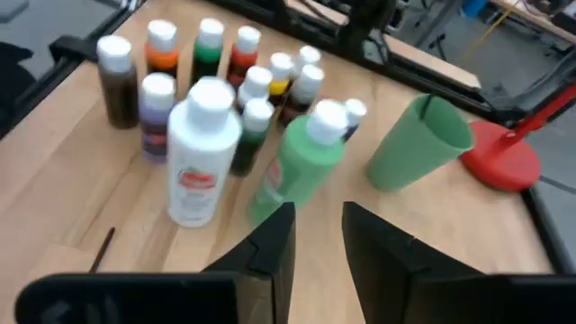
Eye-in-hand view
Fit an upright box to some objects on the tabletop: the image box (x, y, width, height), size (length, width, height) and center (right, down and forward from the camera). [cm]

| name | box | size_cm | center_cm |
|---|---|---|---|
| white paint bottle | [167, 76, 74, 152] | [4.5, 3.8, 16.3] | [-7.4, 0.8, 23.7] |

